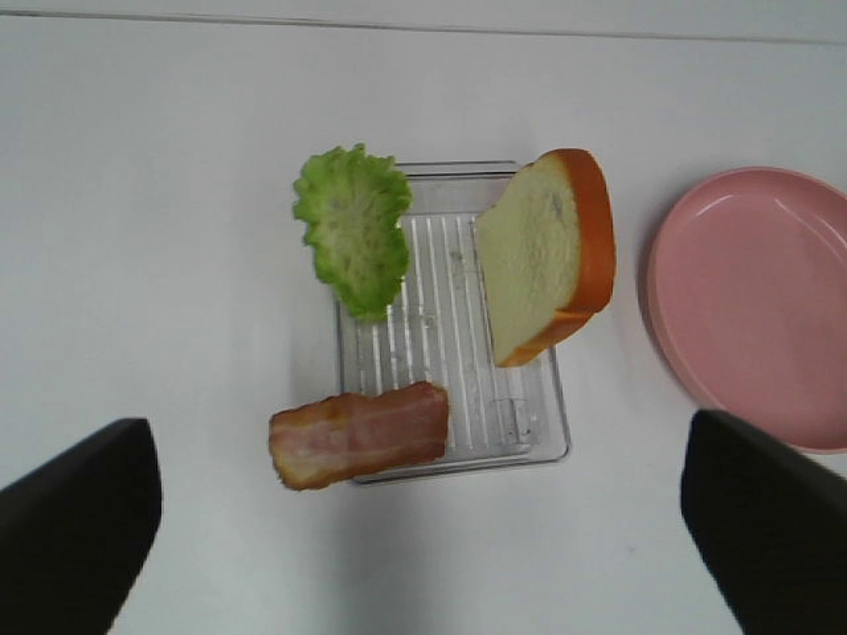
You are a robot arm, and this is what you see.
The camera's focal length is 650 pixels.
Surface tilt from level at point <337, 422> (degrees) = 33
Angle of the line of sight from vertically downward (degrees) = 18
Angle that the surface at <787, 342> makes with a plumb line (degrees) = 89
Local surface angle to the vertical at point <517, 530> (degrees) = 90
